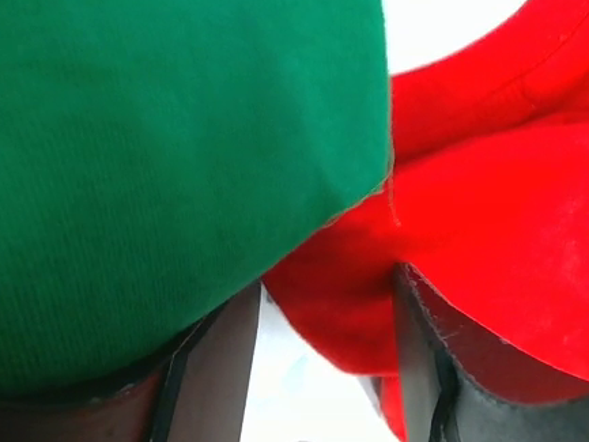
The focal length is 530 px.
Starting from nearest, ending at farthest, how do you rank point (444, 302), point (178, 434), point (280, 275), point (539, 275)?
point (178, 434)
point (444, 302)
point (280, 275)
point (539, 275)

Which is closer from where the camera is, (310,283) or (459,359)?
(459,359)

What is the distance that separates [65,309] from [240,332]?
1.84 inches

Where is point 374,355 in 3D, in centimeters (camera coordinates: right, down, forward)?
(2.4, 3.9, 15.7)

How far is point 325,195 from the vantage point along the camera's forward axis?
0.099 metres

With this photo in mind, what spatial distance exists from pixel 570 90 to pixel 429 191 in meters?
0.063

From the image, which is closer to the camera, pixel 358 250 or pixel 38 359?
pixel 38 359

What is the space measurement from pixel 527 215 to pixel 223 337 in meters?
0.109

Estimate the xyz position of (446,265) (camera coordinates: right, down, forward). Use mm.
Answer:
(48, 14, 163)

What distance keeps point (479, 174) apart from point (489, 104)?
0.080 ft

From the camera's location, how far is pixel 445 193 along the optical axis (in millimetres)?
146

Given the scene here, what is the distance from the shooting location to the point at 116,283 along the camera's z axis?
0.082 metres

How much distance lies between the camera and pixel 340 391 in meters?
0.187

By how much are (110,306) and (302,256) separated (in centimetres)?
6.6

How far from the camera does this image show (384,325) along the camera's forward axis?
157 millimetres

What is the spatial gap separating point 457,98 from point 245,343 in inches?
3.59

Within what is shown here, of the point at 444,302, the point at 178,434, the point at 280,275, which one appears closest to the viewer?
the point at 178,434

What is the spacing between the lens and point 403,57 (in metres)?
0.148

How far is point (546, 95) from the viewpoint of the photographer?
0.157 m

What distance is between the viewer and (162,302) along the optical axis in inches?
3.42

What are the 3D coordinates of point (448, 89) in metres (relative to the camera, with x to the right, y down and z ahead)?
(0.045, -0.039, 0.151)

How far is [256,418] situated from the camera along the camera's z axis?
0.177m
